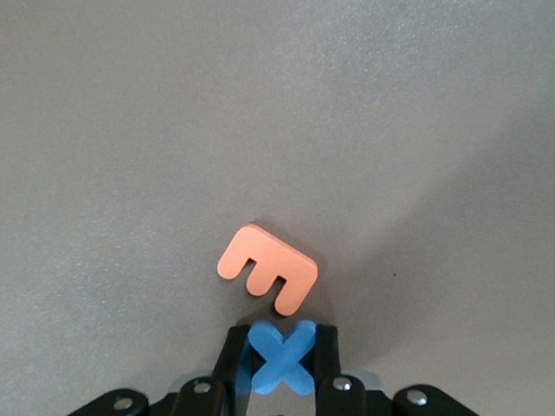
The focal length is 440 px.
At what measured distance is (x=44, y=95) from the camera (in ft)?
0.525

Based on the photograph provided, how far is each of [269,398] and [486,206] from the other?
105 millimetres

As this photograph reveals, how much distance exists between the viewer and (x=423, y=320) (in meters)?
0.155

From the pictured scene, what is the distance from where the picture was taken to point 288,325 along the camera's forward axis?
0.524 ft

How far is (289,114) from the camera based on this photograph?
6.01 inches

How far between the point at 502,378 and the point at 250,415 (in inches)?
3.66

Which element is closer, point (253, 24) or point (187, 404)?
point (187, 404)

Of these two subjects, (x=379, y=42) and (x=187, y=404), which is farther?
(x=379, y=42)

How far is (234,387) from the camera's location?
5.03 inches

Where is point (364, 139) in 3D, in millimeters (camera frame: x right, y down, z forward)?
(31, -24, 151)

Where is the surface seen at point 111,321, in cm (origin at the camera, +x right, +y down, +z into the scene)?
(-6.0, 4.1, 16.6)

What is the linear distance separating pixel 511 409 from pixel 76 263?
167mm

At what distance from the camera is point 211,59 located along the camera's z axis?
153mm

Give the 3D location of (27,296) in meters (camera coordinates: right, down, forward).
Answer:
(-0.091, 0.032, 0.168)

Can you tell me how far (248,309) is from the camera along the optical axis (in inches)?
6.32

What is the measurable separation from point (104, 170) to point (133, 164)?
11 millimetres

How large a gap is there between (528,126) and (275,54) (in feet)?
0.302

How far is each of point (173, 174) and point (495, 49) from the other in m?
0.121

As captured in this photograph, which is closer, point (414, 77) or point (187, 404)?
point (187, 404)

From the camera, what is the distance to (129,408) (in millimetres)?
111

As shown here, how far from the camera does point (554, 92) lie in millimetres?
143
